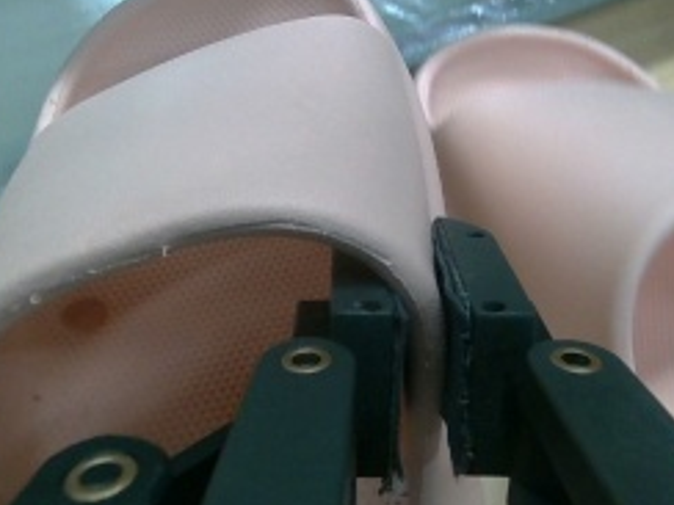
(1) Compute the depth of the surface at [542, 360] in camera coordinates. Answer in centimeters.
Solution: 7.2 centimeters
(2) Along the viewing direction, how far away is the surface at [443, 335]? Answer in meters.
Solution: 0.089 meters
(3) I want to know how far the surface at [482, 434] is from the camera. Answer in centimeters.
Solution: 7.7 centimeters
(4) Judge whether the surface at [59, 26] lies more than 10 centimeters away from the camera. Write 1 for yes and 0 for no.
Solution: 1
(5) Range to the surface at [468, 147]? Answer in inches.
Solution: 6.7 inches
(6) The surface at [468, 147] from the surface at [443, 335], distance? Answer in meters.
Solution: 0.095 meters
